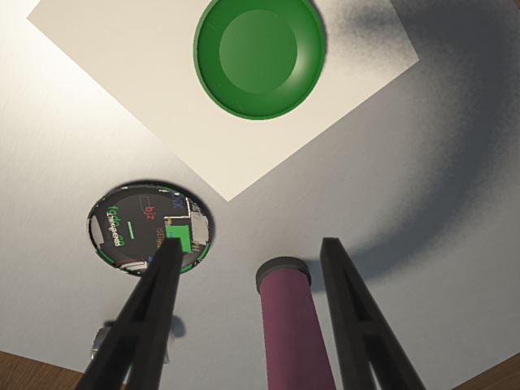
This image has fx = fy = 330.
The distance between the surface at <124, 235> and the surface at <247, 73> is 28 centimetres.
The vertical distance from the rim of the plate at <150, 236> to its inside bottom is 1 centimetre.
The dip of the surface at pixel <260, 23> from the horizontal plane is 0°.
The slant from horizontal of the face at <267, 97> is 22°.
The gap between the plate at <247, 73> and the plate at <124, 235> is 13 centimetres.
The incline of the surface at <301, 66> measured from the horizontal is 22°.
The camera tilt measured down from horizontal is 56°.
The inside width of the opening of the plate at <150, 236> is 16 centimetres.
